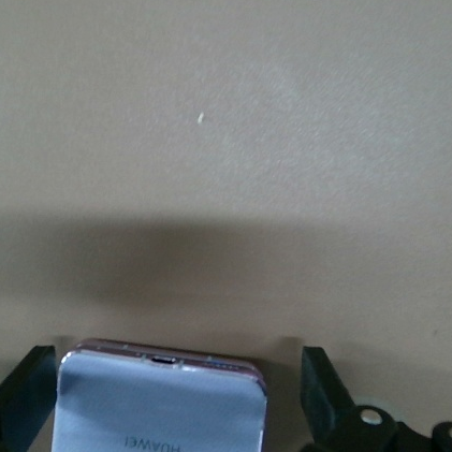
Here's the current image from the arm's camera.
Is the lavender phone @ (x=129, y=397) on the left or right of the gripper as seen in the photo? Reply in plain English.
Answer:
To grasp the lavender phone @ (x=129, y=397), the jaws have to slide left.
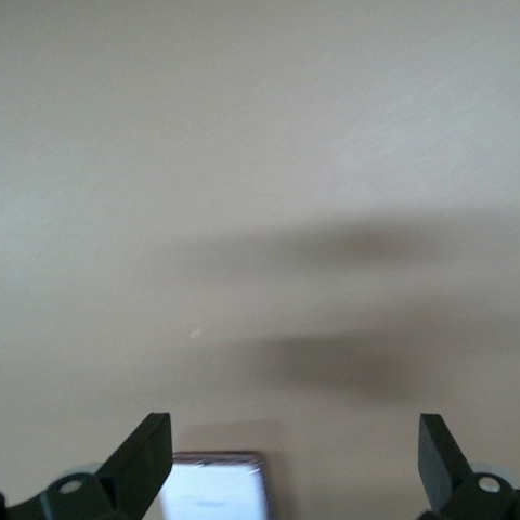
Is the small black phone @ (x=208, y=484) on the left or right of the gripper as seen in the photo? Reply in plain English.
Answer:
To grasp the small black phone @ (x=208, y=484), the jaws have to slide left.
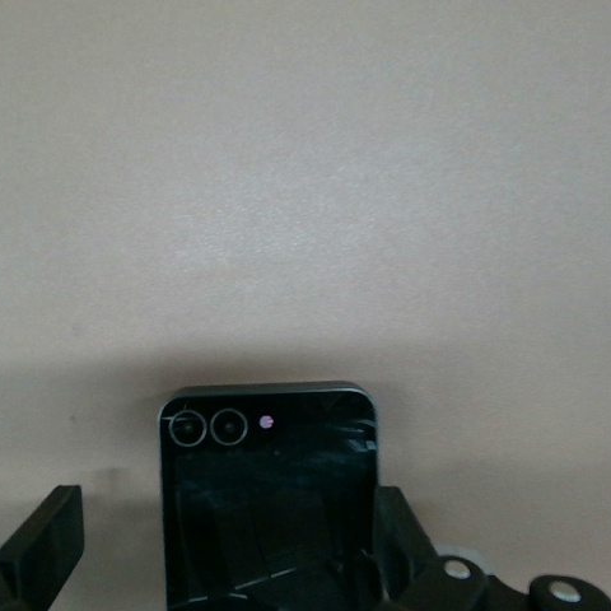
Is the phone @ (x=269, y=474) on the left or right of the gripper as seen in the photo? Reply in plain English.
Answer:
To grasp the phone @ (x=269, y=474), the jaws have to slide right.
